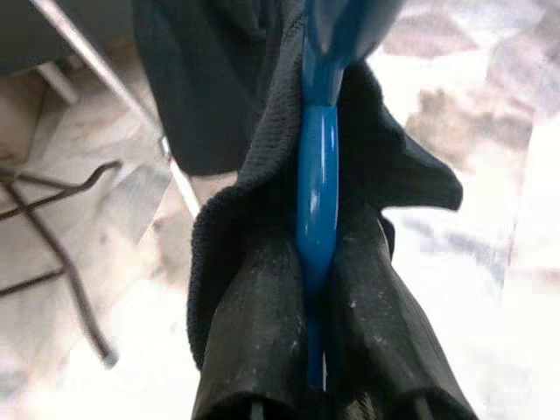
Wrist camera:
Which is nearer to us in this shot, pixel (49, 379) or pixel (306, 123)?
pixel (306, 123)
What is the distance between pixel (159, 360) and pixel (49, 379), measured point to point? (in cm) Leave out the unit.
24.7
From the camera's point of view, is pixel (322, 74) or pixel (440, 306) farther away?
pixel (440, 306)
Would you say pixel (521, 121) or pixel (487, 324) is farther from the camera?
pixel (521, 121)
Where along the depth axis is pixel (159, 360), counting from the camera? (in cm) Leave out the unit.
71.7
